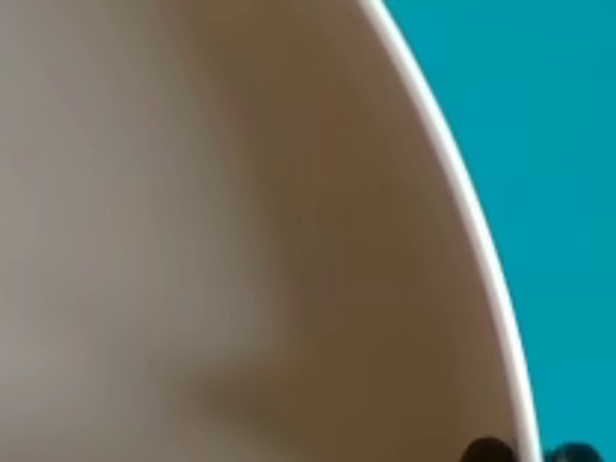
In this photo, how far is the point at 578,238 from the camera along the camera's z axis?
1.203ft

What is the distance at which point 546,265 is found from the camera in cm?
36.0

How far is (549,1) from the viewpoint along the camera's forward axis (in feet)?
1.171

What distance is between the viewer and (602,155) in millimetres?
372

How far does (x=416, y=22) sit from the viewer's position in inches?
12.93

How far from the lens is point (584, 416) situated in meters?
0.371
